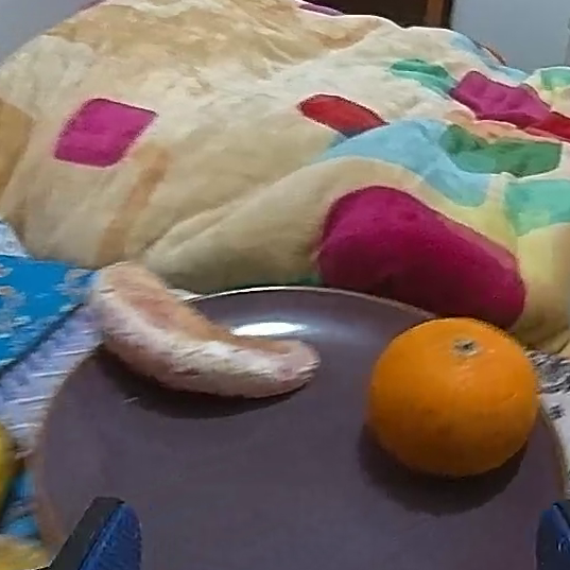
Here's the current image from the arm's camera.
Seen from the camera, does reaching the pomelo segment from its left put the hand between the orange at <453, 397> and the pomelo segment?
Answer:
no
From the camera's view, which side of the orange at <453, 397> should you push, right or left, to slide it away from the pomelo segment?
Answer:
left
